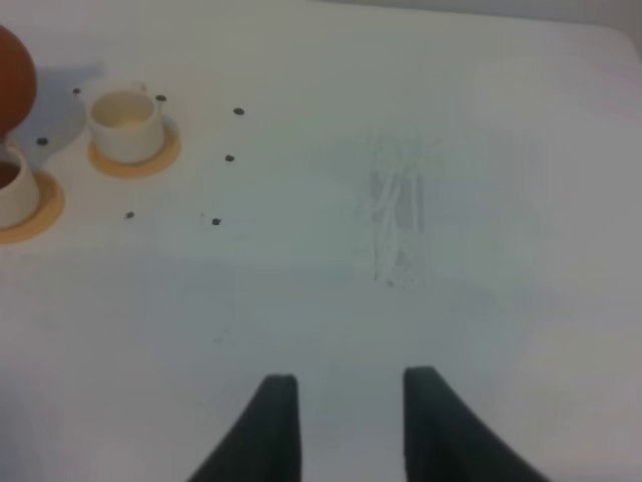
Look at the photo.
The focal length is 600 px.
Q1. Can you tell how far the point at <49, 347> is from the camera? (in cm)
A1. The point at <49, 347> sits about 36.5 cm away.

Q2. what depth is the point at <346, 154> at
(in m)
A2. Depth: 0.486 m.

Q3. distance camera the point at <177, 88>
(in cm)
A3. Estimated at 53.0 cm.

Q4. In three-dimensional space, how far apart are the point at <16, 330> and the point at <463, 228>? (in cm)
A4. That's roughly 30.5 cm.

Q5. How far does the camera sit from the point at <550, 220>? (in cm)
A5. Estimated at 44.9 cm.

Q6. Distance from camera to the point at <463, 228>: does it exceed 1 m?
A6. No

